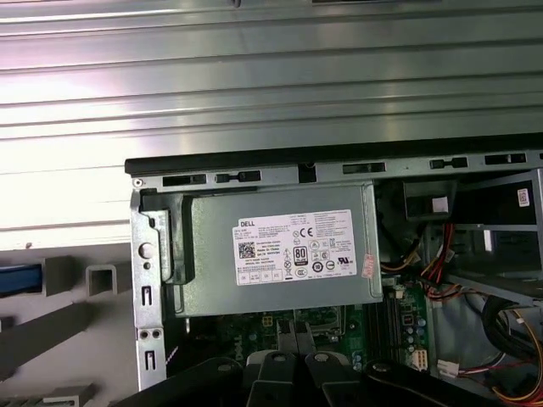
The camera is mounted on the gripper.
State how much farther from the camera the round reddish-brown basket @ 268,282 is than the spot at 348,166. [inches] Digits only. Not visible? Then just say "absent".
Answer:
absent
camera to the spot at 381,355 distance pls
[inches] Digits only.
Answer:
13.7
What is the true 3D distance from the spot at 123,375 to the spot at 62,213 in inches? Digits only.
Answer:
7.5
